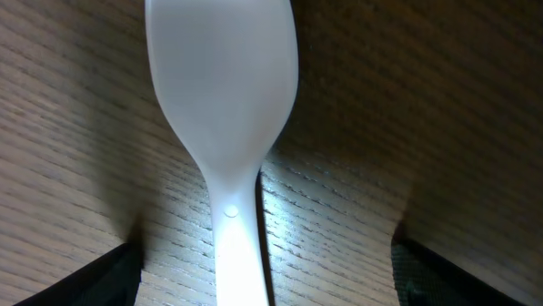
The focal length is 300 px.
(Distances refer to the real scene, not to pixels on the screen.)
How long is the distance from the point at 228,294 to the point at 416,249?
63mm

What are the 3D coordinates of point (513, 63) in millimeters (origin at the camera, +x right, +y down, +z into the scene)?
(60, -22, 72)

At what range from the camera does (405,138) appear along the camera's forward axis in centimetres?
8.1

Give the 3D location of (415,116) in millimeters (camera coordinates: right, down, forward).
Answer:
(38, -10, 78)

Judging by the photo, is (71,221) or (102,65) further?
(71,221)

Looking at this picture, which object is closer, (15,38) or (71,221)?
(15,38)

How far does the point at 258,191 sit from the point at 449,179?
2.21 inches

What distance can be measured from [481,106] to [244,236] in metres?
0.08

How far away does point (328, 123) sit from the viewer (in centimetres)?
7.9

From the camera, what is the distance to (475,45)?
2.77 inches

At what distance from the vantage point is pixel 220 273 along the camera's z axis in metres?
0.10

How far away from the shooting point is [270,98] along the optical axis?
73 millimetres

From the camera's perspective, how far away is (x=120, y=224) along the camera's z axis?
3.79 inches

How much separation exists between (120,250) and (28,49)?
0.190 ft

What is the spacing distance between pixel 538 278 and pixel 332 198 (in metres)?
0.08

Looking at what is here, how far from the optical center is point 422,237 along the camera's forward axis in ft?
0.31

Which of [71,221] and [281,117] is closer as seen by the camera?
[281,117]

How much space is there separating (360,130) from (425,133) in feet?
0.06

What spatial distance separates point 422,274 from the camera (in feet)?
0.25

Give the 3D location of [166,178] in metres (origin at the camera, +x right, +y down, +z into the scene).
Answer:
(-0.031, 0.007, 0.088)

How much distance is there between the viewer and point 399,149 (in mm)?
82
